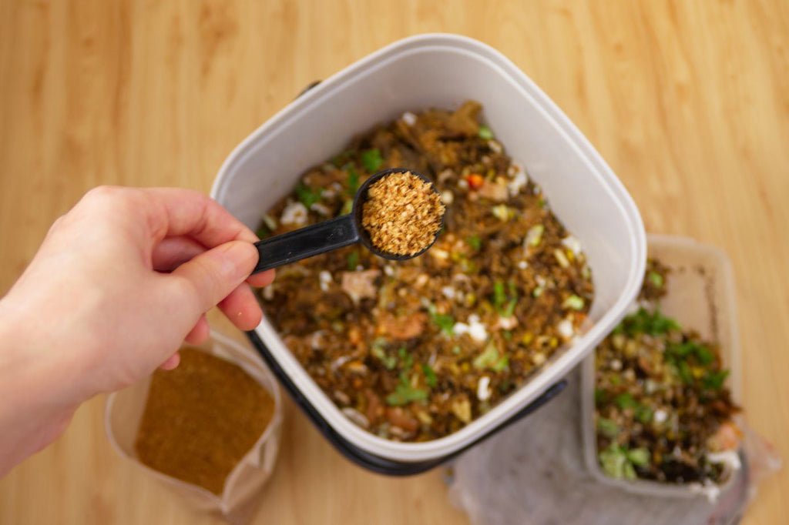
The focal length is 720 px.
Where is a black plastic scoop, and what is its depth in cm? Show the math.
Pixel: (330, 232)
Endpoints: (253, 270), (437, 192)
Size in pixels = sqrt((437 - 253)^2 + (270 - 192)^2) = 200 px
Actual size: about 10.0 cm
Depth = focal length * actual size / size in pixels = 720 * 10.0 / 200 = 36.0 cm
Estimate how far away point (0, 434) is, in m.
0.287
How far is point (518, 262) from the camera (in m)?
0.469
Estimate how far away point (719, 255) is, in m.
0.513
